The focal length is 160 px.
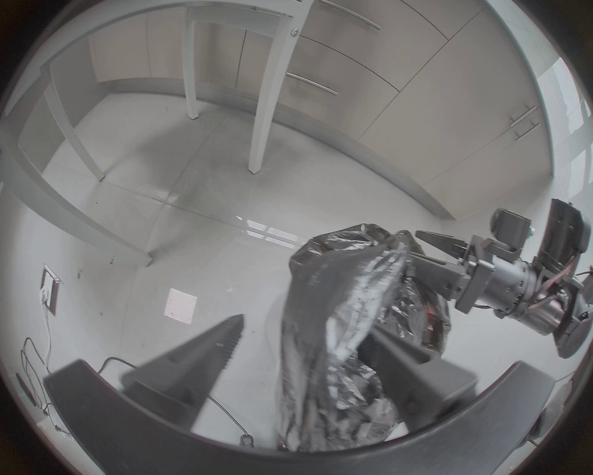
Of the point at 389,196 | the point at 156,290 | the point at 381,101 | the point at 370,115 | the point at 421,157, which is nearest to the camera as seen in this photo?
the point at 156,290

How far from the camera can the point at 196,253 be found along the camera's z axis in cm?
32.9

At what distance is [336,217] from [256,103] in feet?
1.692

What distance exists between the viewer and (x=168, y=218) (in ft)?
1.065

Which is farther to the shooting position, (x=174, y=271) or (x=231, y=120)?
(x=231, y=120)

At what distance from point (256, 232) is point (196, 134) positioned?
1.291 ft

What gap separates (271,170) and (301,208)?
6.00 inches

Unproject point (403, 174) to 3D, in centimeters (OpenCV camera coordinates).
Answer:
(47.4, -27.6, 59.7)

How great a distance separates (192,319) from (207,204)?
275mm

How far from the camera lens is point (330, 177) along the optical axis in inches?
21.42

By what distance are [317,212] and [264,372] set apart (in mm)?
449

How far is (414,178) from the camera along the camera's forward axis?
56.9 centimetres

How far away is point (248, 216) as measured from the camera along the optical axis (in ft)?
1.310

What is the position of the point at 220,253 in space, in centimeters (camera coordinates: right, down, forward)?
(-17.7, 3.8, 34.9)

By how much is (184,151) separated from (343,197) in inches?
21.20

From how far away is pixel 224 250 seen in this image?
0.355 m

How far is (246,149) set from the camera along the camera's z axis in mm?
458

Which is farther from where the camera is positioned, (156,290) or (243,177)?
(243,177)

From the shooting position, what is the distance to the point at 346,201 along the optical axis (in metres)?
0.535

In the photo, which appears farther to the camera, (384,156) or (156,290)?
(384,156)

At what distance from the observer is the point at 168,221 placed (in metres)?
0.323

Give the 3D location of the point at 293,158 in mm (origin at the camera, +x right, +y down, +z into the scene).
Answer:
(-9, -266, 512)

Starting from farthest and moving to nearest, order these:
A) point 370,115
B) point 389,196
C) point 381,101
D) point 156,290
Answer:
point 389,196, point 370,115, point 381,101, point 156,290
